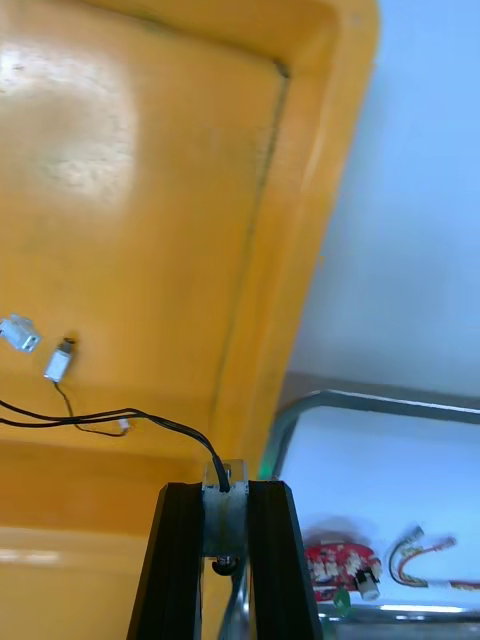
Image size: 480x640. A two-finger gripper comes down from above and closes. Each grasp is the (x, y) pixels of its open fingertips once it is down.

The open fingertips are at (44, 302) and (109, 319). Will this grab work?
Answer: No

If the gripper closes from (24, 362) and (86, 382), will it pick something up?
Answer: Yes

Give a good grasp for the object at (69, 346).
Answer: [[38, 347], [85, 368]]

